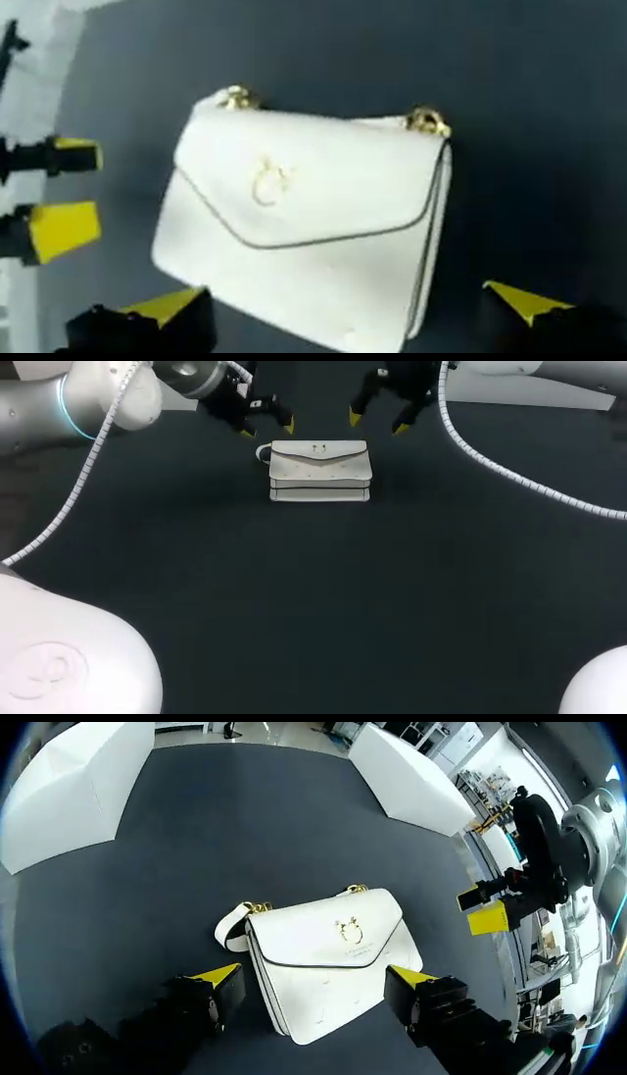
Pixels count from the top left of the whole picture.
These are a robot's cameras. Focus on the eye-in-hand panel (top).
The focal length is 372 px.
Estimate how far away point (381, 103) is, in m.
0.272
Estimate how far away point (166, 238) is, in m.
0.260
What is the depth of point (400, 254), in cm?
19.1
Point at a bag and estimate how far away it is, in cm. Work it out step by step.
Pixel: (308, 219)
Endpoints: (277, 327), (326, 117)
Span in pixels = √((326 − 277)² + (327 − 117)²) = 216 px
Real span ≈ 13.4 cm
Distance = focal length × real span / span in pixels = 372 × 13.4 / 216 = 23.1 cm
